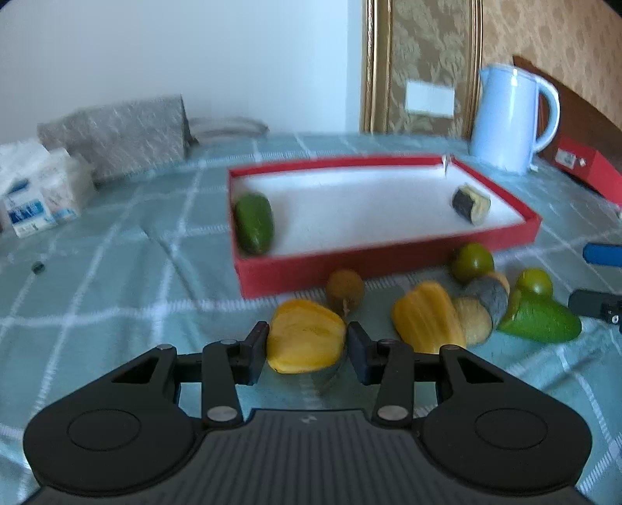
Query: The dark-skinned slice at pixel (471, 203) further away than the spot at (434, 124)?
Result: no
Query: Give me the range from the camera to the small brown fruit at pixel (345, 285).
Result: 18.1 cm
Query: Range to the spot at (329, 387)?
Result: 14.4 cm
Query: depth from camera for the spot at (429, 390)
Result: 13.8 cm
